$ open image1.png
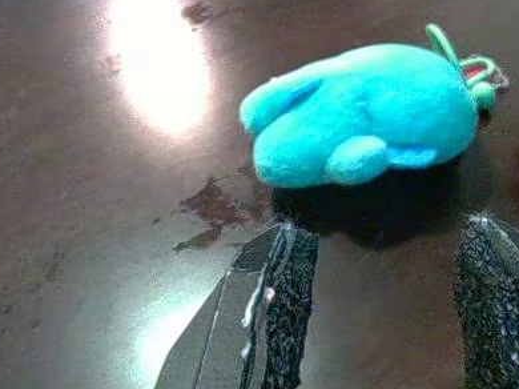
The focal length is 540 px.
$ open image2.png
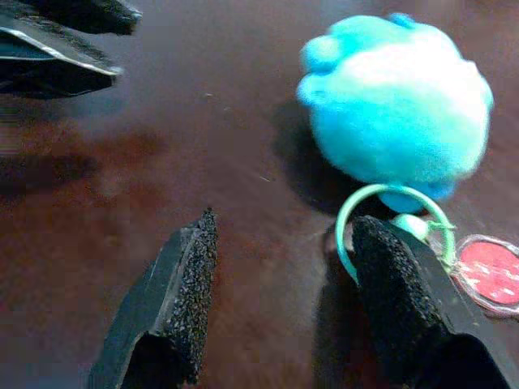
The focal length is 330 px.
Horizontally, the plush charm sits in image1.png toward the right.
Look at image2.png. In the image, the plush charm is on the right.
